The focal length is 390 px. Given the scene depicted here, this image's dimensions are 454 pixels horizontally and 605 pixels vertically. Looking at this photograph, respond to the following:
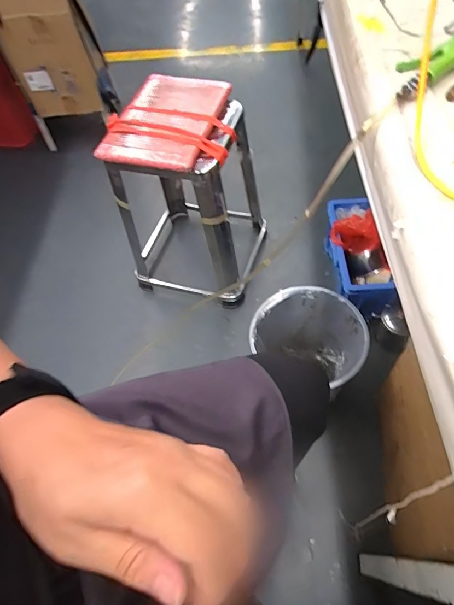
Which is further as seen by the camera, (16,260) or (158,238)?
(16,260)

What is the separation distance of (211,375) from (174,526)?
30.0 centimetres

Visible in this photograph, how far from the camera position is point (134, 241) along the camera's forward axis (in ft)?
4.591

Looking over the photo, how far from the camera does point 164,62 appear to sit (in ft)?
8.260

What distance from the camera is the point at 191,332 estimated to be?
4.622 ft

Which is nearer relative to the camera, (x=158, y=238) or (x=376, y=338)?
(x=376, y=338)

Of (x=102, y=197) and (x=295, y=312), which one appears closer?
(x=295, y=312)

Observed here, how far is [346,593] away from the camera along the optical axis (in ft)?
2.582

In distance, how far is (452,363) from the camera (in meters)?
0.300

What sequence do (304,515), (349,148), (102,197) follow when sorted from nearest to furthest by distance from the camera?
1. (349,148)
2. (304,515)
3. (102,197)

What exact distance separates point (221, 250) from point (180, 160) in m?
0.539

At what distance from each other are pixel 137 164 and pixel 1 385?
0.817 m

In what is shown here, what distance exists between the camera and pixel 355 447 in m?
1.069

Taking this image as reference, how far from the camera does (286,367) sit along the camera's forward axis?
0.547 metres

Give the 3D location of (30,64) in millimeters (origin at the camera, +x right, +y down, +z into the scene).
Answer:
(-790, -959, 1708)

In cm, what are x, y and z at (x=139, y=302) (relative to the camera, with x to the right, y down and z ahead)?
(-31.6, 0.5, 145.3)

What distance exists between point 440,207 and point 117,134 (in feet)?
2.744

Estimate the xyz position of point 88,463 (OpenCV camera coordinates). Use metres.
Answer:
(-0.067, 0.079, 0.189)

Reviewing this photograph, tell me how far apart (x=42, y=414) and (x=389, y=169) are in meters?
0.451

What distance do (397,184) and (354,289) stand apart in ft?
2.268

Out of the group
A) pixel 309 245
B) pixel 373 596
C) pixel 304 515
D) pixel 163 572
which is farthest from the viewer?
pixel 309 245

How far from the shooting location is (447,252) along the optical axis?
370mm

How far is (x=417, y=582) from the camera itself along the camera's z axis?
1.555 feet
